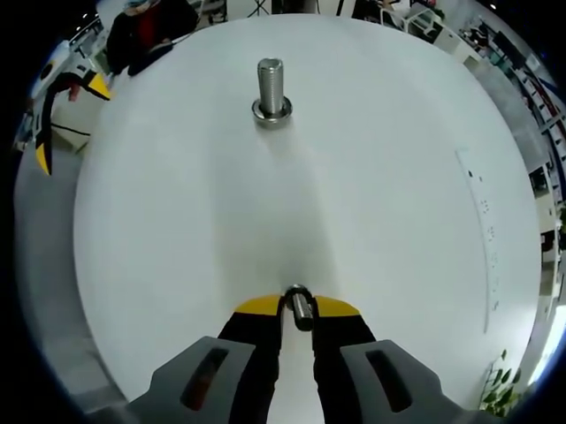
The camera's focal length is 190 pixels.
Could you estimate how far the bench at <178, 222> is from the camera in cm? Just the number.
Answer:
14
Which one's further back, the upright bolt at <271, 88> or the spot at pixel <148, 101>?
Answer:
spot at pixel <148, 101>
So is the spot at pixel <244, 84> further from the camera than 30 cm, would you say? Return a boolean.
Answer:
False
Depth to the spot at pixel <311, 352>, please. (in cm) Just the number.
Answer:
12
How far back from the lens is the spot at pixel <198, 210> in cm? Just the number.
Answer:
14
